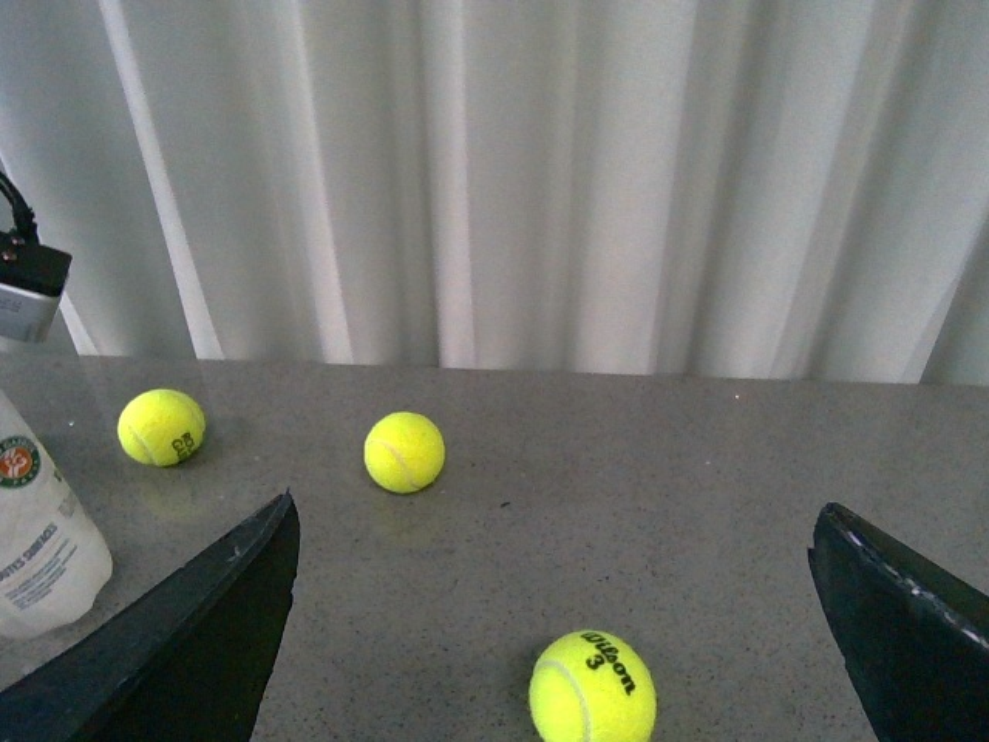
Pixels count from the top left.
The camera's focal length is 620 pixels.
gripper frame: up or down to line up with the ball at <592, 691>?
Down
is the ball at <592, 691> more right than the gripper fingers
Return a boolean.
True
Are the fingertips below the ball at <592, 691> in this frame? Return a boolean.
False
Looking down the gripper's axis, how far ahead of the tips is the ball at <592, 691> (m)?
0.110 m
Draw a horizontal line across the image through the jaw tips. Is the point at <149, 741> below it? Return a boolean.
True
